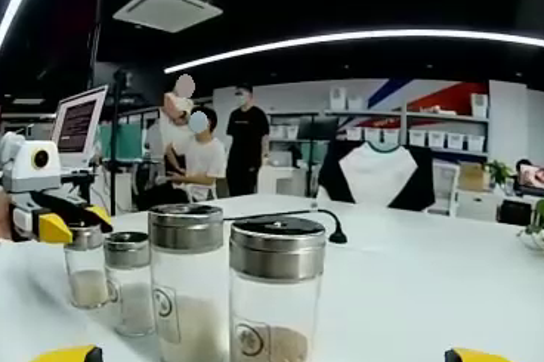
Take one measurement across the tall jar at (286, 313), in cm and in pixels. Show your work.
Physical size ≈ 4.9 cm
Edge pixels: (229, 313), (317, 313)
Size in pixels = 317 − 229 = 88 px
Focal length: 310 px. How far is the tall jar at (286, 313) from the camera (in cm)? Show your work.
Distance from the camera = focal length × physical size ÷ size in pixels = 310 × 4.9 ÷ 88 = 17.3 cm
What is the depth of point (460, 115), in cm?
396.8
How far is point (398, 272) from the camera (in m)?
0.441
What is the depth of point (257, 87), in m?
5.621
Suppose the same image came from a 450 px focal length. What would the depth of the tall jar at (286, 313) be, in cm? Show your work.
Distance from the camera = focal length × physical size ÷ size in pixels = 450 × 4.9 ÷ 88 = 25.1 cm
